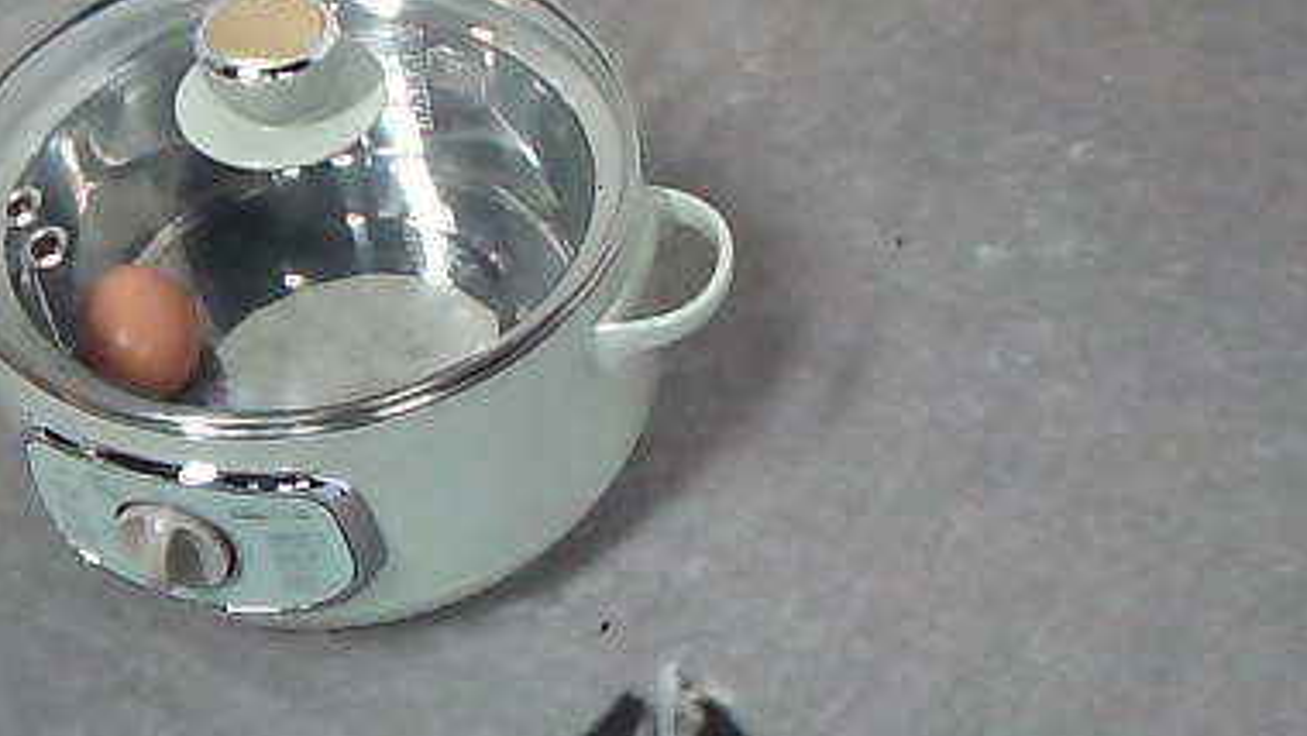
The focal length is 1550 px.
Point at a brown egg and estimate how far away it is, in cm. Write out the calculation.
Position in the image: (139, 325)
Edges: (88, 325), (204, 337)
Size in the image = sqrt((204 - 88)^2 + (337 - 325)^2) = 117 px
Physical size ≈ 4.5 cm
Distance = focal length * physical size / size in the image = 1550 * 4.5 / 117 = 59.6 cm
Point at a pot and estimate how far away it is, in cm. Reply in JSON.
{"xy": [328, 486], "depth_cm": 48.4}
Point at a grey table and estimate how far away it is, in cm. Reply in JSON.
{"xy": [1202, 366], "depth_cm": 64.9}
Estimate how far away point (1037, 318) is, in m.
0.665
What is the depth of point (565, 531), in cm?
57.2
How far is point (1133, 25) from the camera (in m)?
0.777
